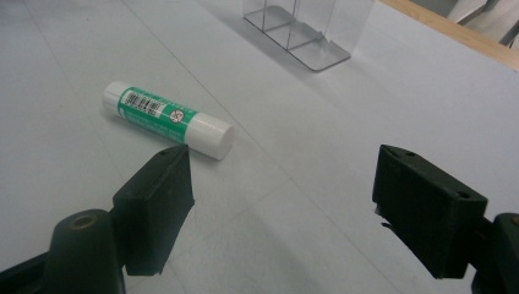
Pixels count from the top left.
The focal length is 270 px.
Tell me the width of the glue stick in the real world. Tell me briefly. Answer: The real width of the glue stick is roughly 24 mm.
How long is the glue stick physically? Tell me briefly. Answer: The longest side of the glue stick is approximately 98 mm.
